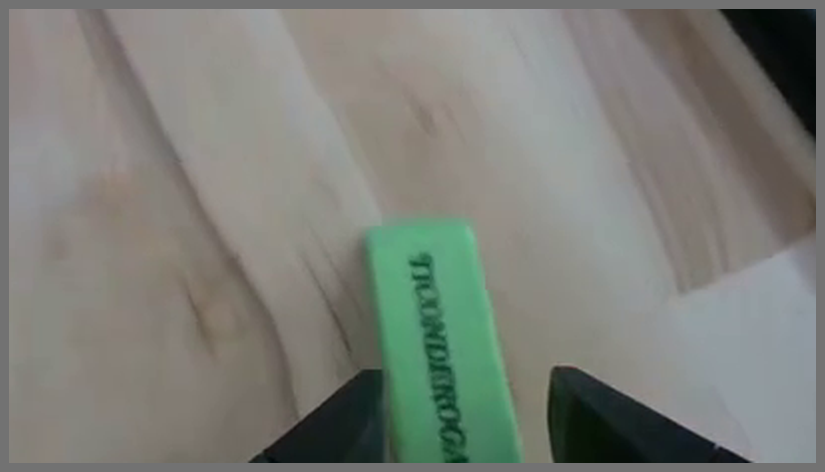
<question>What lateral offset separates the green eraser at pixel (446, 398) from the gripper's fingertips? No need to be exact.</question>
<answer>6 mm to the left</answer>
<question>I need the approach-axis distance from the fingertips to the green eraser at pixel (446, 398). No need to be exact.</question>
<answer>7 mm</answer>
